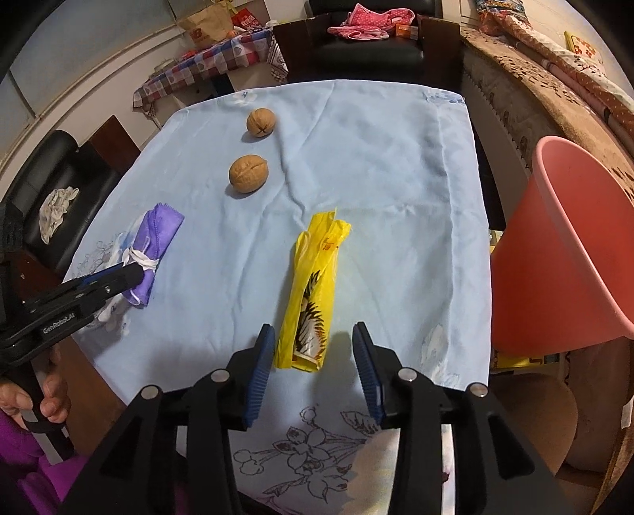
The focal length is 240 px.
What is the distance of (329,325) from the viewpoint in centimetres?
13.3

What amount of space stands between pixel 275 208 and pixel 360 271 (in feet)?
0.30

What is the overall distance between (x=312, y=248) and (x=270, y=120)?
19.0cm

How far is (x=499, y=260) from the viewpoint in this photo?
229mm

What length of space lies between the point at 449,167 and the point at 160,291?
27.1 centimetres

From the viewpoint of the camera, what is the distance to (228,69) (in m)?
1.02

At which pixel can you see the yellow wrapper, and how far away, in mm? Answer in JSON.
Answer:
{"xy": [314, 293], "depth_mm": 131}

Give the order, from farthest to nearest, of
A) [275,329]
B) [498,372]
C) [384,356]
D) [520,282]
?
[498,372], [520,282], [275,329], [384,356]

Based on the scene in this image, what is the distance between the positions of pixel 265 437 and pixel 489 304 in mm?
158

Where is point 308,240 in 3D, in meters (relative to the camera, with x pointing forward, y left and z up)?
(0.148, 0.005, 0.018)

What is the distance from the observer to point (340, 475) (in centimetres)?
9.5

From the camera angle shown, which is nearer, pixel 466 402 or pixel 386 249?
pixel 466 402

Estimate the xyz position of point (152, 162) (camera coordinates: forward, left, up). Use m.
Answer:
(0.307, 0.268, 0.176)

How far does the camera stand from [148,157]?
1.052ft

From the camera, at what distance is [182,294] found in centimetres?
17.5

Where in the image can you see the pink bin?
(571, 246)

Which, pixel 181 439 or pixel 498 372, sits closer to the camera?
pixel 181 439

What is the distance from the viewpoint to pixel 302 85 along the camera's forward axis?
283 millimetres

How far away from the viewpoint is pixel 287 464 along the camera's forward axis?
0.10 metres
